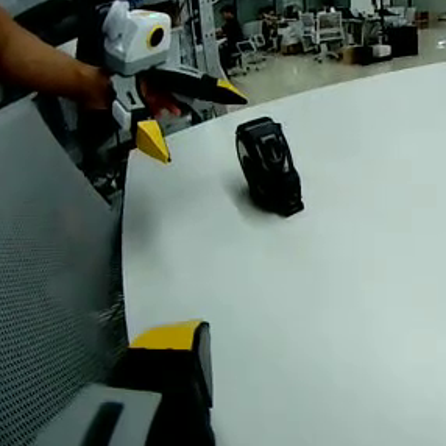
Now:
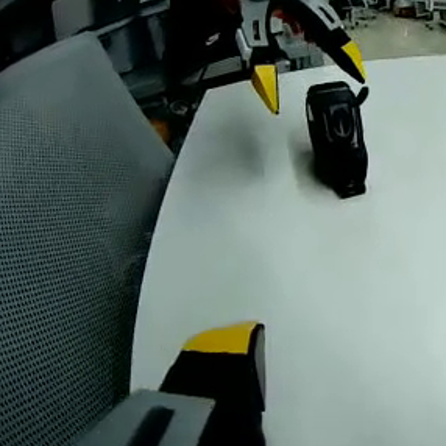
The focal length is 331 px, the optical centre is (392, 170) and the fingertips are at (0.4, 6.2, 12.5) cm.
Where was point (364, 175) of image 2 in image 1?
[299, 194]
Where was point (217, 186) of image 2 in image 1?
[165, 228]
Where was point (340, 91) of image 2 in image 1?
[265, 124]
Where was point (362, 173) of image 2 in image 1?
[298, 193]
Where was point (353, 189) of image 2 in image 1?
[295, 206]
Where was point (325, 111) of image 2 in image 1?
[257, 143]
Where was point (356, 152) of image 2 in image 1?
[288, 175]
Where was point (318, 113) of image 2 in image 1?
[251, 146]
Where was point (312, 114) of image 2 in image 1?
[245, 148]
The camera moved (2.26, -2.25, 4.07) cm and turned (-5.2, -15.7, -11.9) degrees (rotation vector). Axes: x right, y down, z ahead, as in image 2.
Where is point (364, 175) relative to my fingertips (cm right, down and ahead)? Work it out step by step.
Match in image 1: (299, 194)
Lens distortion: too large to triangulate
Depth ≈ 30.9 cm
Right of the camera = (x − centre x) × depth ÷ focal length = (364 − 392) × 30.9 ÷ 331 = -2.6 cm
Down from the camera = (y − centre y) × depth ÷ focal length = (175 − 170) × 30.9 ÷ 331 = 0.5 cm
From the fingertips = (right, down, depth) − fingertips = (-2.6, 0.5, 30.9) − (0.4, 6.2, 12.5) = (-3.0, -5.7, 18.4) cm
Between the fingers? no
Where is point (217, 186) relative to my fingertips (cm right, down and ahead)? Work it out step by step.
Match in image 1: (165, 228)
Lens distortion: too large to triangulate
Depth ≈ 31.2 cm
Right of the camera ≈ -18.4 cm
Down from the camera ≈ 1.6 cm
From the fingertips = (right, down, depth) − fingertips = (-18.4, 1.6, 31.2) − (0.4, 6.2, 12.5) = (-18.8, -4.6, 18.7) cm
Between the fingers? no
